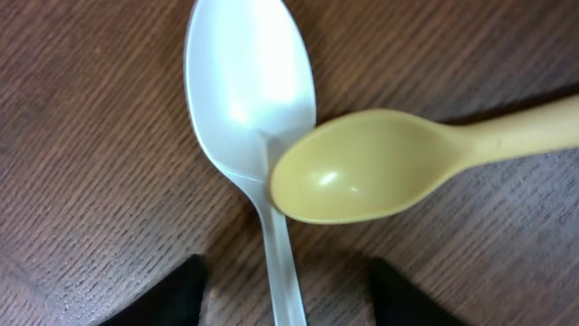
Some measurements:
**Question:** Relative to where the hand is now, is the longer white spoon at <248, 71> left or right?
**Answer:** Left, as far as I can tell.

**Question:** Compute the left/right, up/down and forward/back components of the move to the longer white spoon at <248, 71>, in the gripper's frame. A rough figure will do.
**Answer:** The TCP reaches the longer white spoon at <248, 71> after a tool-frame translation of 0.01 meters to the left, 0.06 meters up and 0.02 meters forward.

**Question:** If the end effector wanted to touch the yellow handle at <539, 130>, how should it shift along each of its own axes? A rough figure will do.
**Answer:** I'd say 0.08 meters to the right, 0.04 meters up and 0.01 meters forward.

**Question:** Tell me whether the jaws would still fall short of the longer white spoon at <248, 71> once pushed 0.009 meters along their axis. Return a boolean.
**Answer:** true

